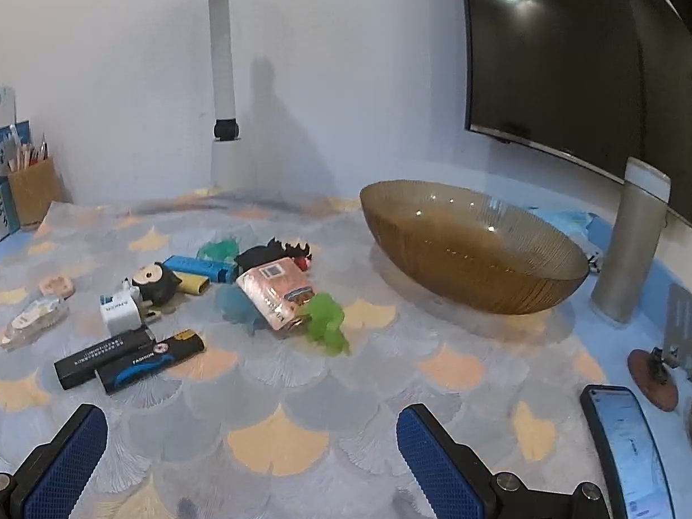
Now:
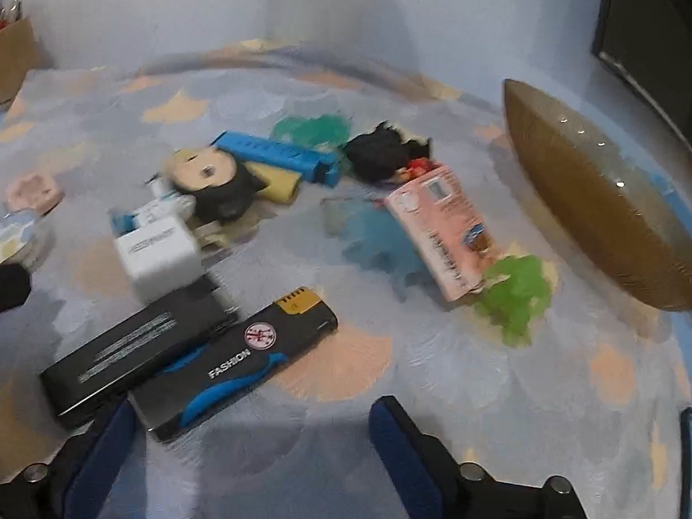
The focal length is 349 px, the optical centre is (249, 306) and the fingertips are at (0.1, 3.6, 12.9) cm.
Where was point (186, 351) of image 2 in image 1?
[125, 354]
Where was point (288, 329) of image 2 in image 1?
[176, 346]
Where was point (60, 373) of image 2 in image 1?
[65, 362]
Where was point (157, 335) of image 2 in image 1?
[113, 347]
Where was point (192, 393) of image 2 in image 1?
[123, 369]
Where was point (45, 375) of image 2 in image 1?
[56, 364]
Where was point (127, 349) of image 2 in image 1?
[98, 353]
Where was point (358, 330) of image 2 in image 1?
[218, 350]
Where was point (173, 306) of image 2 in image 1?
[124, 336]
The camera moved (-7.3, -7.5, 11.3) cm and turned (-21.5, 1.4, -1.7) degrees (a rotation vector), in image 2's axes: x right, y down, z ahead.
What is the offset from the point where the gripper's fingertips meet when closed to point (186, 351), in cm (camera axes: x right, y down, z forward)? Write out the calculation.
Same point in image 1: (125, 354)
Lens distortion: small
Corrected for the turn = (125, 354) rotated by (21.5, -1.4, 1.7) degrees = (113, 217)
Parallax in y = 217 - 351 = -134 px
Pixels from centre = 217 - 306 = -89 px
Depth = (focal length * move down - pixels from centre * move ahead) / parallax = (349 * (-7.5) - (-89) * 11.3) / (-134) = (-2617.5 - (-1005.7)) / (-134) = -1611.8 / (-134) = 12.0 cm
Right of the camera = (x - centre x) * depth / focal length = (186 - 249) * 12.0 / 349 = -2.2 cm
Down from the camera = (y - centre y) * depth / focal length = (351 - 306) * 12.0 / 349 = 1.5 cm
From the fingertips = (right, down, depth) - fingertips = (-2.2, 1.5, 12.0) - (0.1, 3.6, 12.9) = (-2.3, -2.1, -0.9) cm
Between the fingers? no
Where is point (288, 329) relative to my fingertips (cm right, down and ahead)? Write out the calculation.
Same point in image 1: (176, 346)
Lens distortion: small
Corrected for the turn = (176, 346) rotated by (21.5, -1.4, 1.7) degrees = (165, 210)
Parallax in x = 165 - 288 = -123 px
Pixels from centre = 165 - 249 = -84 px
Depth = (focal length * move right - pixels from centre * move ahead) / parallax = (349 * (-7.3) - (-84) * 11.3) / (-123) = (-2547.7 - (-949.2)) / (-123) = -1598.5 / (-123) = 13.0 cm
Right of the camera = (x - centre x) * depth / focal length = (288 - 249) * 13.0 / 349 = 1.5 cm
Down from the camera = (y - centre y) * depth / focal length = (329 - 306) * 13.0 / 349 = 0.9 cm
From the fingertips = (right, down, depth) - fingertips = (1.5, 0.9, 13.0) - (0.1, 3.6, 12.9) = (1.4, -2.7, 0.1) cm
Between the fingers? no
